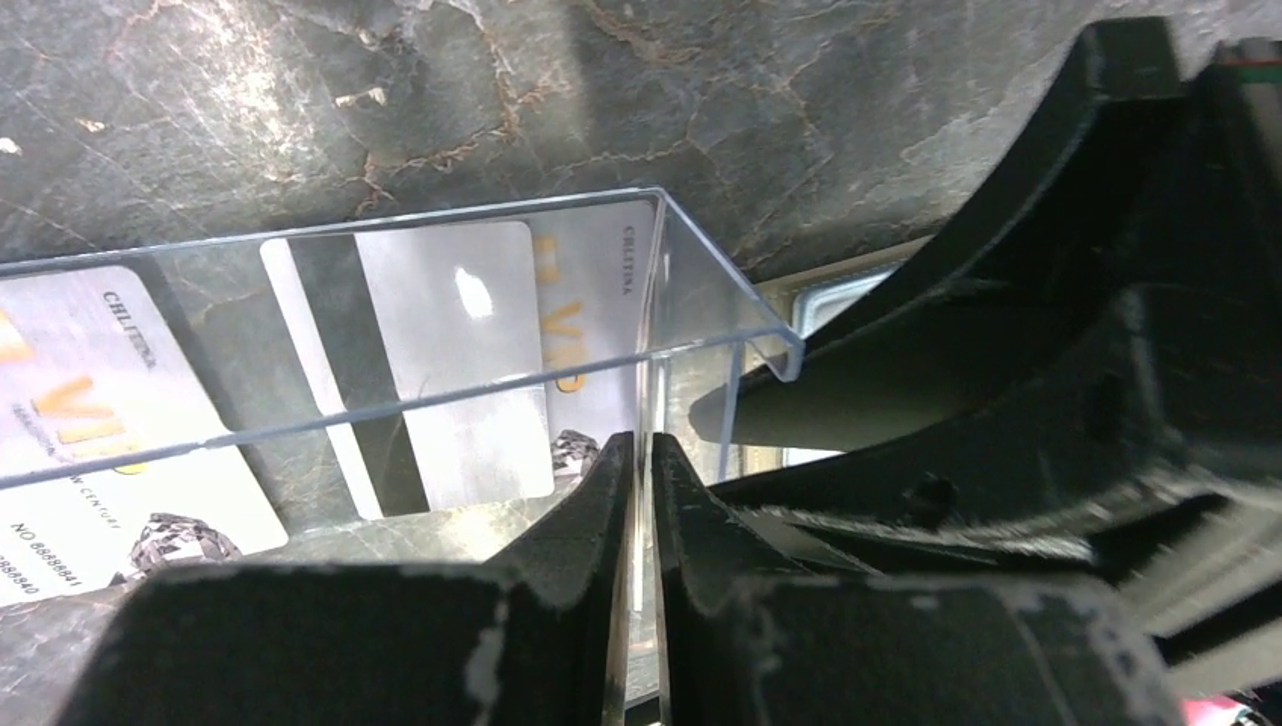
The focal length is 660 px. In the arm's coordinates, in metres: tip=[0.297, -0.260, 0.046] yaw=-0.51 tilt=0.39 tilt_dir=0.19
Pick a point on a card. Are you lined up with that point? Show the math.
Card: pixel (105, 397)
Spot straight below the gripper: (610, 373)
Gap right in the picture ≈ -0.110 m
Gap up in the picture ≈ 0.016 m (measured parallel to the ground, though from here the point appears below the landing spot)
Picture right, in the arm's axes = (cos(yaw), sin(yaw)) = (cos(-0.51), sin(-0.51)) = (0.873, -0.488)
Picture up, in the arm's axes = (-sin(yaw), cos(yaw)) = (0.488, 0.873)
Move = gap right × picture right + gap up × picture up = -0.110 × (0.873, -0.488) + 0.016 × (0.488, 0.873) = (-0.088, 0.068) m
Target = tip + move = (0.297, -0.260) + (-0.088, 0.068) = (0.209, -0.192) m
Length of the move = √((-0.088)² + 0.068²) = 0.111 m
Lined up (within 0.02 m)? 0.111 ≥ 0.02, so no
